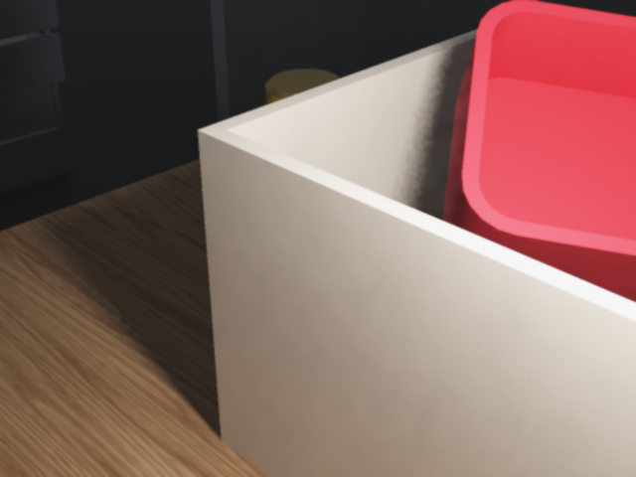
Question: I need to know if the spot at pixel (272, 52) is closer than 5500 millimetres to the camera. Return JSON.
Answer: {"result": true}

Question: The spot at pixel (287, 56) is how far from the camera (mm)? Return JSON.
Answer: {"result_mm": 2553}

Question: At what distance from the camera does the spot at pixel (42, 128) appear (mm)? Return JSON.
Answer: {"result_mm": 2869}

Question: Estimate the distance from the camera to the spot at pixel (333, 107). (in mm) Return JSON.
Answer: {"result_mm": 595}

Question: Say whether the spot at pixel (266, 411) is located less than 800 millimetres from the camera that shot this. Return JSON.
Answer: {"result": true}

